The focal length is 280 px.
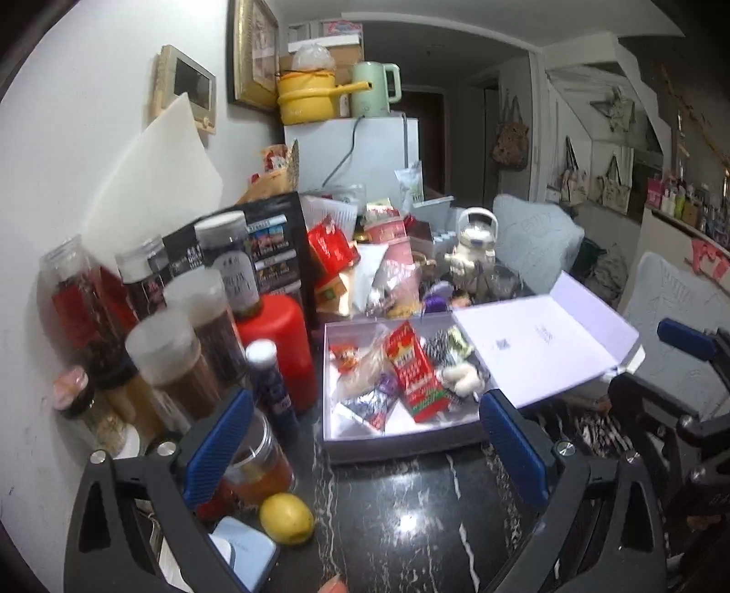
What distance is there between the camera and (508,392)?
1.015 feet

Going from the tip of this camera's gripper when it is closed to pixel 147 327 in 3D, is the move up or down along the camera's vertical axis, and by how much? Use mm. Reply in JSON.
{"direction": "up", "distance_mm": 20}

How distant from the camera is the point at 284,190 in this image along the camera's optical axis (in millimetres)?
382

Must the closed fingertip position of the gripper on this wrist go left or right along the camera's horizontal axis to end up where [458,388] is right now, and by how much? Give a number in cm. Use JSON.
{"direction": "right", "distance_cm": 11.8}

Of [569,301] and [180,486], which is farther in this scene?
[569,301]

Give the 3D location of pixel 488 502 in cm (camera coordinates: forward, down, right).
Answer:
(24.3, 22.5, 14.5)

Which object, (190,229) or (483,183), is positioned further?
(483,183)

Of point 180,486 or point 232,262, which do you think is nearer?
point 180,486

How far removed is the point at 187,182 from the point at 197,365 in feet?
1.282

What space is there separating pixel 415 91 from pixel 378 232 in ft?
12.125

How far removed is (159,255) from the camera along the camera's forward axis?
224 millimetres

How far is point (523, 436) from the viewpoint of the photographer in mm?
74

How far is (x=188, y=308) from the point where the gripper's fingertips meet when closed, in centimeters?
16.5

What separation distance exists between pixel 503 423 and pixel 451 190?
13.247 ft

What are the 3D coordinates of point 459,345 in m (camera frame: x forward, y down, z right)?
(0.421, 0.059, 0.151)

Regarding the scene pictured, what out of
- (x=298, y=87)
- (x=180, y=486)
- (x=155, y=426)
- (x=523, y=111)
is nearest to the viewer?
(x=180, y=486)

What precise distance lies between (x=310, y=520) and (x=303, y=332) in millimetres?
227

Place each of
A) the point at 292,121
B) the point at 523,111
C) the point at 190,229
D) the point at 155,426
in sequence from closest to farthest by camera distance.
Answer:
the point at 155,426 → the point at 190,229 → the point at 292,121 → the point at 523,111

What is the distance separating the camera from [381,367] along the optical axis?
1.199ft

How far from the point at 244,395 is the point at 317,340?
39.4 centimetres

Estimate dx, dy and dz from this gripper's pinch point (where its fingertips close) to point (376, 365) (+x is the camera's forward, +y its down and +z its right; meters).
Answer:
(0.234, 0.040, 0.018)

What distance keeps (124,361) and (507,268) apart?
66.8 centimetres

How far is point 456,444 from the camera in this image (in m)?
0.313

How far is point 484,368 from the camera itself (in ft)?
1.174

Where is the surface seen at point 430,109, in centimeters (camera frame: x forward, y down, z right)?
(306.9, -274.7, 93.2)

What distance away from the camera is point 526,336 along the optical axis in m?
0.386

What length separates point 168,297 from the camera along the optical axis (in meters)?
0.196
